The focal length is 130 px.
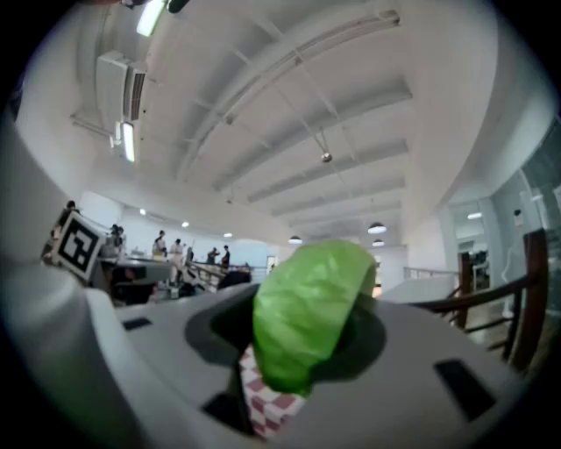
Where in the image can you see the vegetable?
[308,311]

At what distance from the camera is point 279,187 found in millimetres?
4694

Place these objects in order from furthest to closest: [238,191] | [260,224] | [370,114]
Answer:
[260,224] → [238,191] → [370,114]

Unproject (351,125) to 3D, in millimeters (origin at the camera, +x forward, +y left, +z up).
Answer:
(2001, -1275, 1793)

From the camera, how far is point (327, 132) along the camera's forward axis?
7.424ft

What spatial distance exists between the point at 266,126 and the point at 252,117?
35.3cm

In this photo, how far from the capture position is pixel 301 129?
95.33 inches

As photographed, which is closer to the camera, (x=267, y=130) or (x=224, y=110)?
(x=224, y=110)

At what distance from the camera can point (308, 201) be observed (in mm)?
5577

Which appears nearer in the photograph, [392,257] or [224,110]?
[224,110]

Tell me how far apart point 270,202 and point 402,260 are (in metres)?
7.573

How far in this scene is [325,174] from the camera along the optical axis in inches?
144.54

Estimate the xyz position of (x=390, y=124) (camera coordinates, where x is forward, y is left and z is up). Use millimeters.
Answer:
(1928, -2216, 2007)

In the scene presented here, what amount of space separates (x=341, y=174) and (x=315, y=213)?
2.866 m

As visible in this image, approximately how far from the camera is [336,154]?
10.085 ft

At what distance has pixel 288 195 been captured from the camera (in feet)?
16.952

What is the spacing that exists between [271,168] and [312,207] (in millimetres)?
2524

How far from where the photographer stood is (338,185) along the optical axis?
4.270 meters
